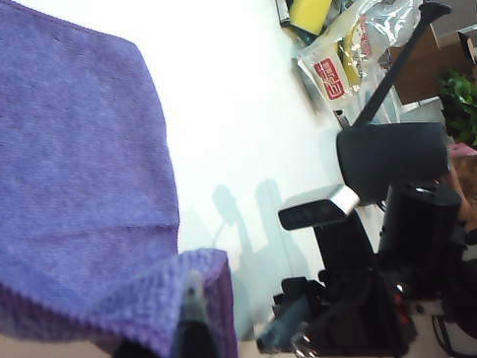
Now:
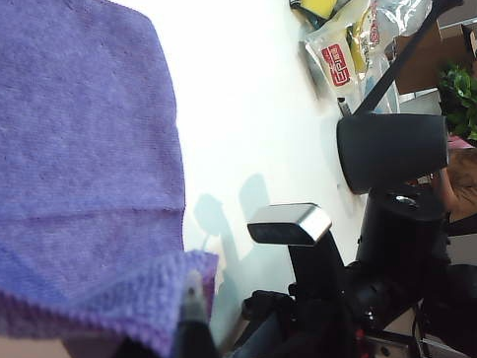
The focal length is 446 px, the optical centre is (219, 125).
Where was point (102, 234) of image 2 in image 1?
[95, 252]
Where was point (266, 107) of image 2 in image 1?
[260, 123]
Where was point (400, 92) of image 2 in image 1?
[403, 101]
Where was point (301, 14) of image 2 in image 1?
[292, 31]
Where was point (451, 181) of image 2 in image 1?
[464, 190]
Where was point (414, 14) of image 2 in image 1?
[404, 25]
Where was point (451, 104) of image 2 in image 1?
[453, 111]
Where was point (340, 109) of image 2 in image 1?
[339, 122]
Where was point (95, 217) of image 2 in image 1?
[88, 236]
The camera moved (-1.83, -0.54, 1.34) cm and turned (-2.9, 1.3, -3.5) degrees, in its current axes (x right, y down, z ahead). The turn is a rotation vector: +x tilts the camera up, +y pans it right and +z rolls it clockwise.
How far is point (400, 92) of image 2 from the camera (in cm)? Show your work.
In image 1: (403, 101)
Lens distortion: small
Corrected for the turn = (403, 101) rotated by (2.9, -1.3, 3.5) degrees = (394, 90)
Parallax in x = 394 − 400 = -6 px, too small to triangulate
Estimated depth ≈ 149.0 cm
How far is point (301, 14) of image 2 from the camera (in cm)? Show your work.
In image 1: (292, 31)
Lens distortion: small
Corrected for the turn = (292, 31) rotated by (2.9, -1.3, 3.5) degrees = (289, 12)
Parallax in x = 289 − 301 = -12 px
Pixels from centre = 289 − 219 = 70 px
Depth = (focal length × move right − pixels from centre × move ahead) / parallax = (446 × (-1.83) − 70 × 1.34) / (-12) = (-816.18 − 93.8) / (-12) = -909.98 / (-12) = 75.8 cm
